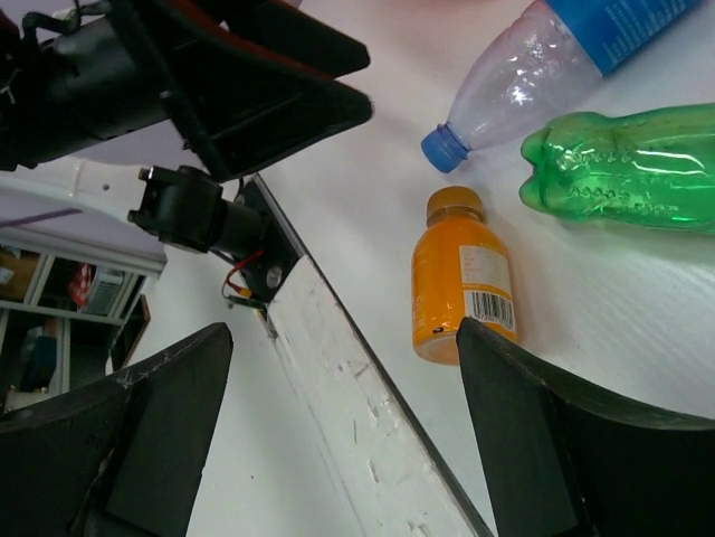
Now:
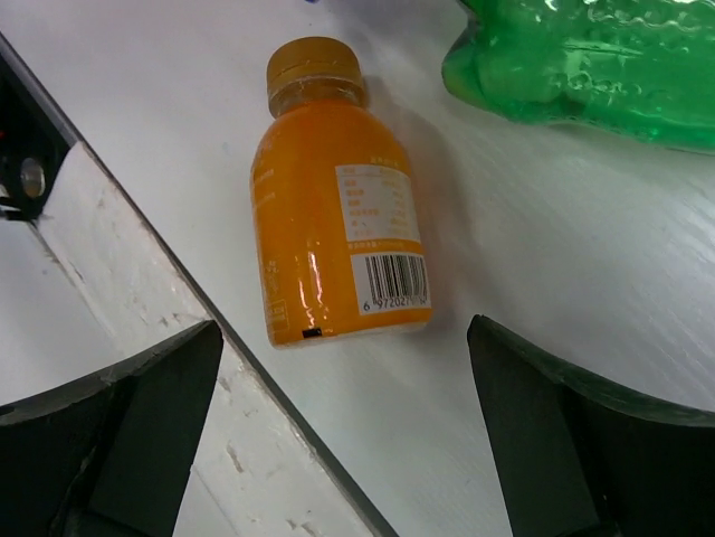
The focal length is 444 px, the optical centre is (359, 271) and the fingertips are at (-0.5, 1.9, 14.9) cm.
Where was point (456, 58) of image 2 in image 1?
[527, 186]
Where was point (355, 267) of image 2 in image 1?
[465, 296]
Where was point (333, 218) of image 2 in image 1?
[455, 271]
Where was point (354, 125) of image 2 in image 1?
[472, 228]
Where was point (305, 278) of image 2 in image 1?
[437, 301]
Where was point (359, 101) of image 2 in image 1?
[480, 219]
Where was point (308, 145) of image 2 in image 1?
[445, 236]
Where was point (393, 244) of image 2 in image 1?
[490, 288]
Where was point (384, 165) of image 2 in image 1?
[488, 248]
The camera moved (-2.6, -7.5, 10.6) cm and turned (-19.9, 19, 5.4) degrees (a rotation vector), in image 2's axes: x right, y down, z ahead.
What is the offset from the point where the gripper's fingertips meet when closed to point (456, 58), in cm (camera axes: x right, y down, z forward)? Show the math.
Match in image 1: (527, 186)
Lens distortion: small
With the camera's turn undone = (527, 186) rotated by (19.9, -19, -5.4) degrees = (366, 8)
Parallax in x = 366 - 456 = -90 px
Pixels from centre = 366 - 359 = 7 px
Depth = (focal length * move right - pixels from centre * move ahead) / parallax = (444 * (-2.6) - 7 * 10.6) / (-90) = (-1154.4 - 74.2) / (-90) = -1228.6 / (-90) = 13.7 cm
Right of the camera = (x - centre x) * depth / focal length = (456 - 359) * 13.7 / 444 = 3.0 cm
Down from the camera = (y - centre y) * depth / focal length = (58 - 271) * 13.7 / 444 = -6.6 cm
Offset = (right, down, depth) - fingertips = (3.0, -6.6, 13.7) - (-0.5, 1.9, 14.9) = (3.5, -8.5, -1.2) cm
If I closed now, would that point be between the fingertips? no
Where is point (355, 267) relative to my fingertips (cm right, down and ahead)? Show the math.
Match in image 1: (465, 296)
Lens distortion: small
With the camera's turn undone = (465, 296) rotated by (19.9, -19, -5.4) degrees = (310, 135)
Parallax in y = 135 - 267 = -132 px
Pixels from centre = 135 - 271 = -136 px
Depth = (focal length * move down - pixels from centre * move ahead) / parallax = (444 * (-7.5) - (-136) * 10.6) / (-132) = (-3330 - (-1441.6)) / (-132) = -1888.4 / (-132) = 14.3 cm
Right of the camera = (x - centre x) * depth / focal length = (355 - 359) * 14.3 / 444 = -0.1 cm
Down from the camera = (y - centre y) * depth / focal length = (267 - 271) * 14.3 / 444 = -0.1 cm
Offset = (right, down, depth) - fingertips = (-0.1, -0.1, 14.3) - (-0.5, 1.9, 14.9) = (0.4, -2.0, -0.6) cm
If I closed now, would that point be between the fingertips? maybe
